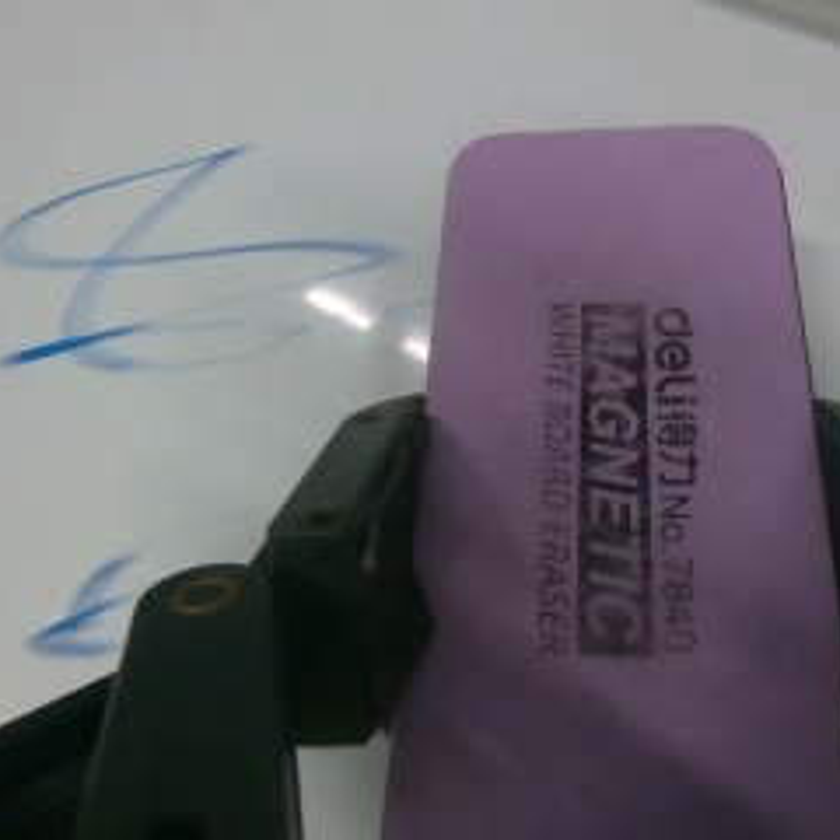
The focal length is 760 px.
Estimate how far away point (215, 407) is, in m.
0.132
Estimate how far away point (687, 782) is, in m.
0.074
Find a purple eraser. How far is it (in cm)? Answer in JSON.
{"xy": [628, 701], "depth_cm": 7.7}
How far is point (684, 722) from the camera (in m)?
0.076
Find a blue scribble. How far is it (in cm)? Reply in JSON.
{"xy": [89, 341], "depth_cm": 13.9}
